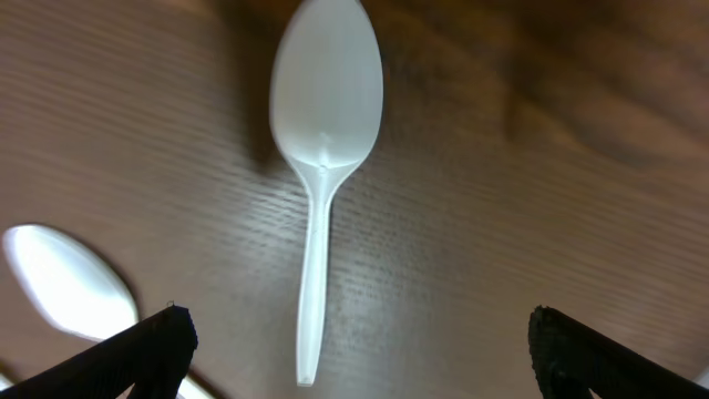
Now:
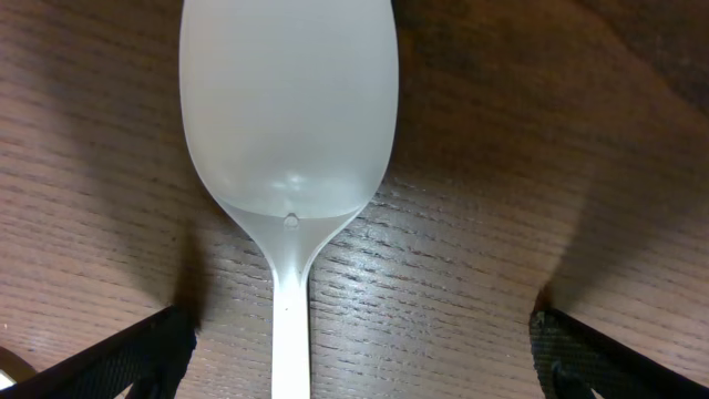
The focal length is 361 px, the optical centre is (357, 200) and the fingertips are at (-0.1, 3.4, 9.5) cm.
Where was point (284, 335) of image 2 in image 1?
[311, 252]
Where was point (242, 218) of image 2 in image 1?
[295, 163]
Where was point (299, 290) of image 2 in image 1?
[324, 216]
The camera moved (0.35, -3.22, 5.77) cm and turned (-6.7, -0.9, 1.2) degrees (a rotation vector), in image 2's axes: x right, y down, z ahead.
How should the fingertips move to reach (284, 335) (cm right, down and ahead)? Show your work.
In image 1: (311, 252)
Lens distortion: small
Without the rotation = (311, 252) rotated by (6.7, 0.9, -1.2) degrees = (318, 210)
Parallax in y = 210 − 335 = -125 px
Pixels from centre = 210 − 200 = 10 px
Depth = (focal length × move down − pixels from centre × move ahead) / parallax = (361 × (-3.22) − 10 × 5.77) / (-125) = (-1162.42 − 57.7) / (-125) = -1220.12 / (-125) = 9.8 cm
Right of the camera = (x − centre x) × depth / focal length = (284 − 357) × 9.8 / 361 = -2.0 cm
Down from the camera = (y − centre y) × depth / focal length = (335 − 200) × 9.8 / 361 = 3.7 cm
From the fingertips = (right, down, depth) − fingertips = (-2.0, 3.7, 9.8) − (-0.1, 3.4, 9.5) = (-1.9, 0.3, 0.3) cm
Would closing now pinch that exact spot? yes
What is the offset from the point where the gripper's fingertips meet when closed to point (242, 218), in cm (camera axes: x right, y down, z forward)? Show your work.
In image 1: (295, 163)
Lens distortion: small
Without the rotation = (295, 163) rotated by (6.7, 0.9, -1.2) degrees = (298, 121)
Parallax in y = 121 − 218 = -97 px
Pixels from centre = 121 − 200 = -79 px
Depth = (focal length × move down − pixels from centre × move ahead) / parallax = (361 × (-3.22) − (-79) × 5.77) / (-97) = (-1162.42 − (-455.83)) / (-97) = -706.59 / (-97) = 7.3 cm
Right of the camera = (x − centre x) × depth / focal length = (242 − 357) × 7.3 / 361 = -2.3 cm
Down from the camera = (y − centre y) × depth / focal length = (218 − 200) × 7.3 / 361 = 0.4 cm
From the fingertips = (right, down, depth) − fingertips = (-2.3, 0.4, 7.3) − (-0.1, 3.4, 9.5) = (-2.2, -3.0, -2.2) cm
Would closing now pinch that exact spot? no
